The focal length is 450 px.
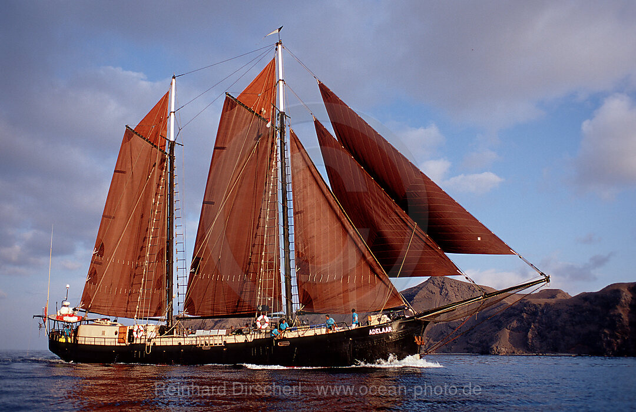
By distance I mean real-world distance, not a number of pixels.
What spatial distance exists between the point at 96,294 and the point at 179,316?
33.7 ft

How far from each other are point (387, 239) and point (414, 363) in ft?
32.8

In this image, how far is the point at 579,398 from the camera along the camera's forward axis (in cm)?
2542

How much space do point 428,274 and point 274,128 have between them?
2100 cm

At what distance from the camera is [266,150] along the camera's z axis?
146 ft

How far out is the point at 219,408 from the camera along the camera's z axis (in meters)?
19.9

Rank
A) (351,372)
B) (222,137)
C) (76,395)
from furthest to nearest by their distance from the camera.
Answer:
(222,137) > (351,372) > (76,395)

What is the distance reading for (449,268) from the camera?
33.6m

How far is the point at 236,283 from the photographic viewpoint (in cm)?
4222

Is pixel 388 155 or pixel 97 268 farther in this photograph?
pixel 97 268

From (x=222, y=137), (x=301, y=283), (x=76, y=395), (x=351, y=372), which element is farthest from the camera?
(x=222, y=137)

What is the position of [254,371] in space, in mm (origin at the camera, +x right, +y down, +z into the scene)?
(-5000, 12927, 34969)

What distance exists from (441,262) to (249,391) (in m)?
17.2

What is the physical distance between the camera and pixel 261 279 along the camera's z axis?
41.8 m

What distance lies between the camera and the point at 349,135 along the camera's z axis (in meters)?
38.3

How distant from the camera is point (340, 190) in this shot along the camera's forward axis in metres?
38.6

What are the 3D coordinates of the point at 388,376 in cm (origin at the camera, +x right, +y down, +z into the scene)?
(465, 1131, 2953)

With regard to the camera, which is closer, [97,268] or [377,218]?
[377,218]

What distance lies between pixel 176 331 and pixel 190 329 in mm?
1368

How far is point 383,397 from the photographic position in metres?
22.6

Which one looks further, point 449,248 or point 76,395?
point 449,248

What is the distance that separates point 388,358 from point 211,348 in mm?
15442

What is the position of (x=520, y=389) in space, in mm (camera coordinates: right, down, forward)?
(13320, 12118, 29422)
